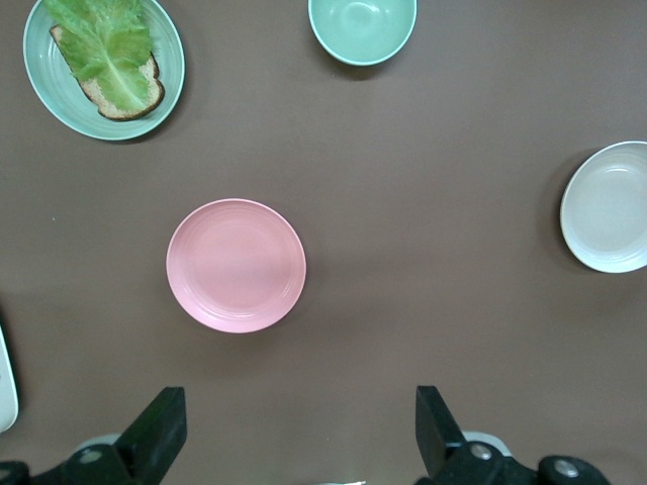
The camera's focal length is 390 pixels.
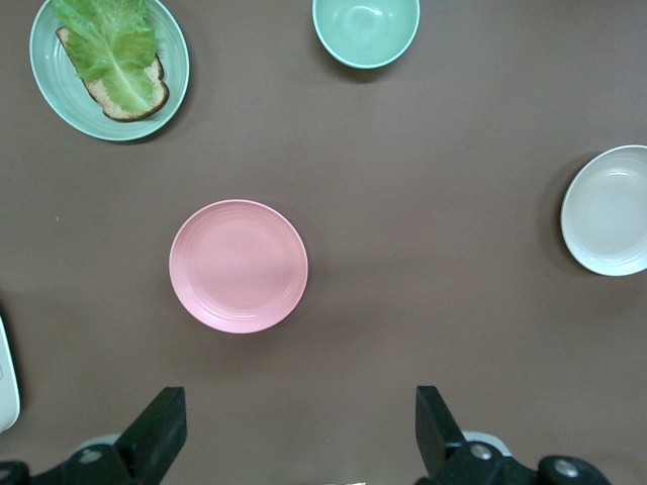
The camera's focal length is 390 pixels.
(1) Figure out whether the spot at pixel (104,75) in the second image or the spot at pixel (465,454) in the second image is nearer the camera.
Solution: the spot at pixel (465,454) in the second image
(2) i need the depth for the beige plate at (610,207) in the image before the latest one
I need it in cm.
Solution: 59.3 cm
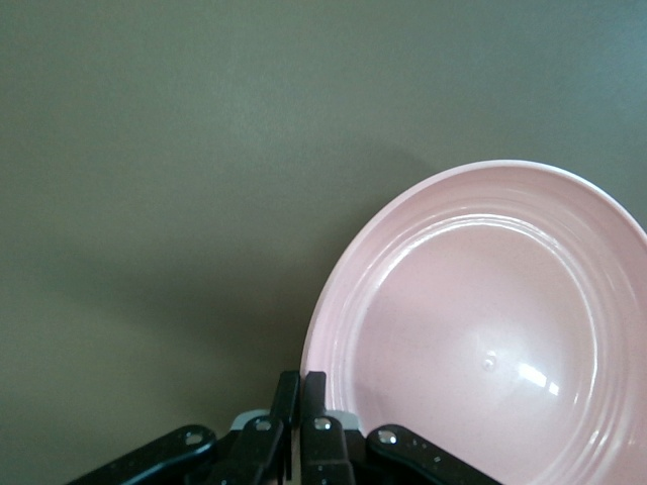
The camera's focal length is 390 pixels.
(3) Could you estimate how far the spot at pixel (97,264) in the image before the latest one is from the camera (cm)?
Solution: 57.5 cm
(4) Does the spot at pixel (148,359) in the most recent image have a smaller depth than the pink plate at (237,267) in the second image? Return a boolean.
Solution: true
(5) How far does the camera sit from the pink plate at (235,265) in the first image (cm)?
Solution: 58.3 cm
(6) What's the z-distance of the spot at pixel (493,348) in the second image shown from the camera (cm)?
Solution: 63.3 cm
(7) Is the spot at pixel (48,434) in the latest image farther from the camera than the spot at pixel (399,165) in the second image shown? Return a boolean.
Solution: false
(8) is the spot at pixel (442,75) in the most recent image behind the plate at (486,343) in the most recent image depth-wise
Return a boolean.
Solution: true
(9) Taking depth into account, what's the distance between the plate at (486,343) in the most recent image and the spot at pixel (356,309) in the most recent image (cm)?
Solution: 6.5 cm
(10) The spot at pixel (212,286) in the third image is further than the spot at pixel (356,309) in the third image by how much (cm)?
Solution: 5.1 cm
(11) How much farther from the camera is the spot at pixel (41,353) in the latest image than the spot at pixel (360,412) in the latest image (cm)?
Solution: 4.4 cm
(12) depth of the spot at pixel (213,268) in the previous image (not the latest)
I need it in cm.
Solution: 58.4 cm
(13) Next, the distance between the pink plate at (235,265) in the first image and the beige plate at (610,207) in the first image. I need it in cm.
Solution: 57.6 cm
